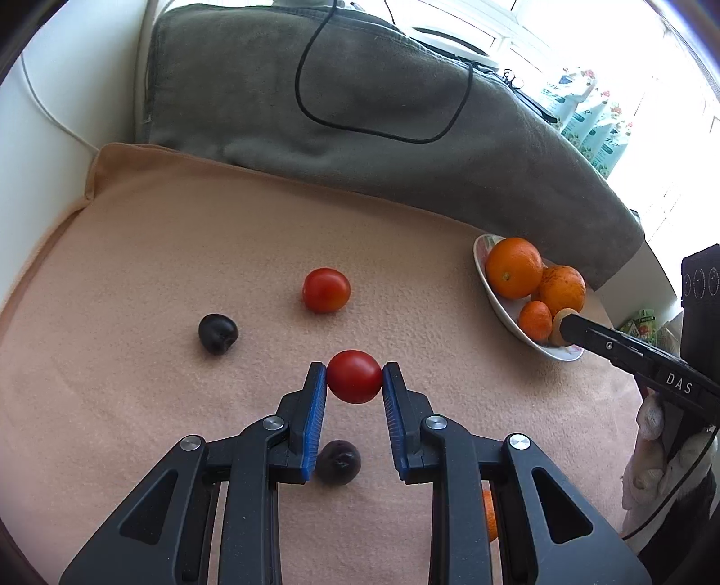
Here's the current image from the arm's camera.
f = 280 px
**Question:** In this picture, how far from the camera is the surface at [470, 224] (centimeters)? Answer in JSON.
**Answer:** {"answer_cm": 32.4}

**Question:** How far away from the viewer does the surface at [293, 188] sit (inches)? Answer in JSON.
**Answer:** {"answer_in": 10.7}

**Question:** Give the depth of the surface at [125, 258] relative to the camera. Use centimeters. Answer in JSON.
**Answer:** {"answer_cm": 15.7}

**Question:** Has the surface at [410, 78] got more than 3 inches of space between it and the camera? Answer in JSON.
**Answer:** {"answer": true}

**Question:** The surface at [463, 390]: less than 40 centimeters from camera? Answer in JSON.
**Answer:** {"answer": true}

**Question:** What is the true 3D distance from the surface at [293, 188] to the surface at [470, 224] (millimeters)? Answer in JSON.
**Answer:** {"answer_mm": 220}

